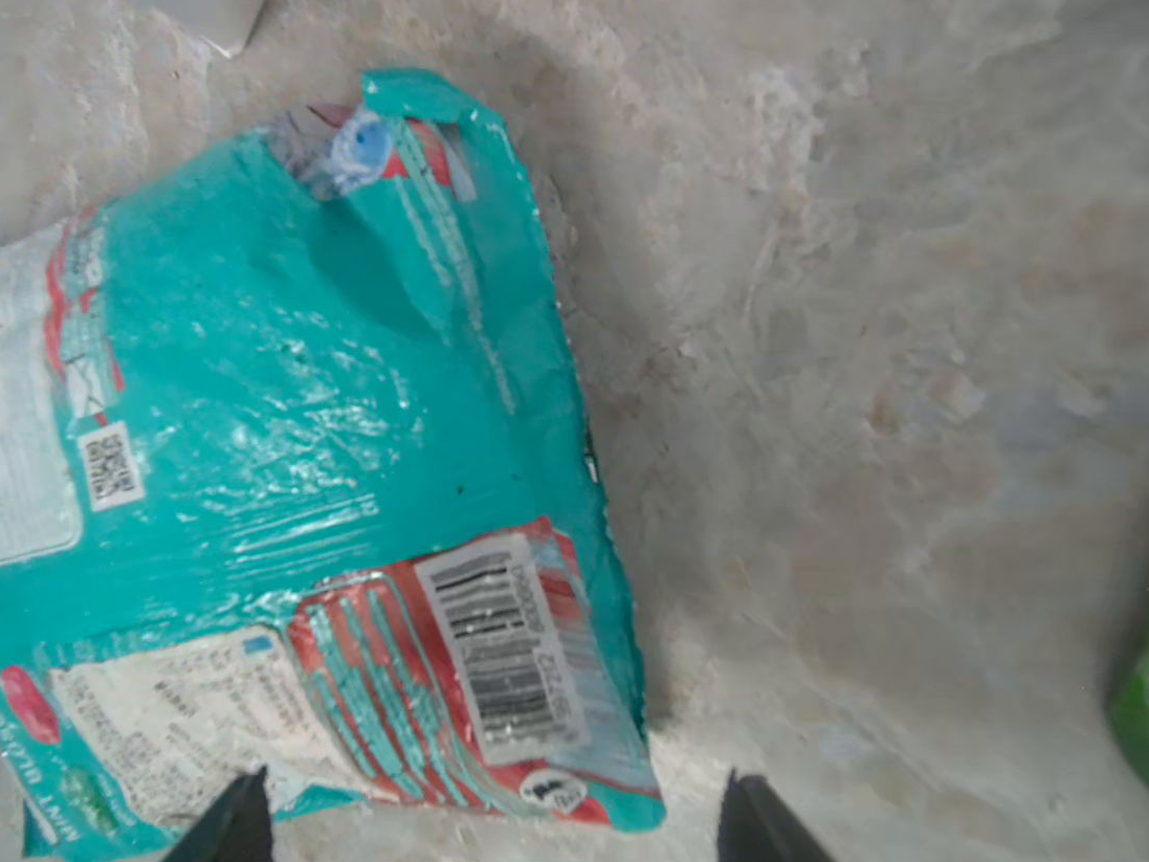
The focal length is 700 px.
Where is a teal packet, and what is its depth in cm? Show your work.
Location: (264, 439)
Edges: (175, 171), (327, 808)
Size in the image = √((327 − 175)² + (808 − 171)²) = 655 px
Real size ≈ 10.8 cm
Distance = focal length × real size ÷ size in the image = 700 × 10.8 ÷ 655 = 11.5 cm
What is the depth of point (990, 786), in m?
0.120
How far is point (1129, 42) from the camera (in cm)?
10.2
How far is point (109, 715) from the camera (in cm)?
13.2
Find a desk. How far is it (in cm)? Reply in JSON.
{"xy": [798, 277], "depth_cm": 11.8}
